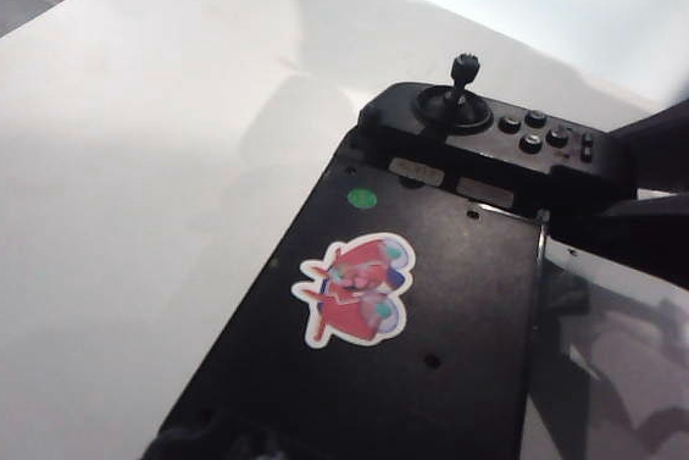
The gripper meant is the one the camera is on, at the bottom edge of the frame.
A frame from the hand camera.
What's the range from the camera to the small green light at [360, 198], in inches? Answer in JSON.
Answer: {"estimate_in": 7.7}
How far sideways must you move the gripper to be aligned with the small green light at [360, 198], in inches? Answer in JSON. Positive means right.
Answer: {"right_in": 1.0}
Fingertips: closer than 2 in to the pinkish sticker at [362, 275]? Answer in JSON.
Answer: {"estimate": false}
